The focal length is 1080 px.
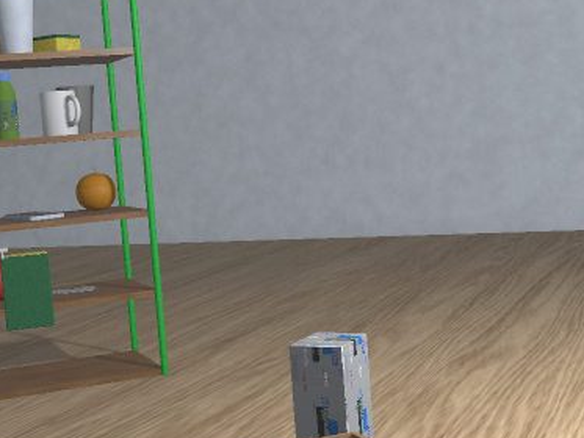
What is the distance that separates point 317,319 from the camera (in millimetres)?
2513

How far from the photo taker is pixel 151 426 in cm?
168.5

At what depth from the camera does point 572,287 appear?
2.723 metres

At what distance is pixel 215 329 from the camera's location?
2482 millimetres

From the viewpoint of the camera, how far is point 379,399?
175.9 centimetres

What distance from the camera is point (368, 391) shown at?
1.230 meters

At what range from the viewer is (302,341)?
1206mm

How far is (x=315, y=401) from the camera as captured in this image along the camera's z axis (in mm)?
1185
